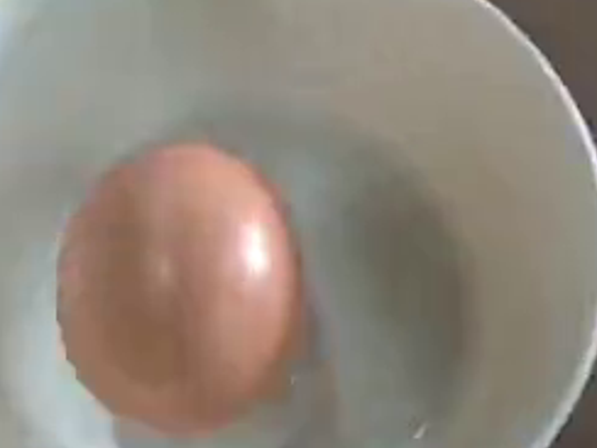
the depth at the white bowl at <490, 104>? Roughly is fine. The white bowl at <490, 104> sits about 7 inches away.
Say the depth of the orange-brown egg at <179, 290>. Roughly is fine. Depth: 6 inches.
Check whether the orange-brown egg at <179, 290> measures more than 1 inch from side to side. (yes/no) Yes
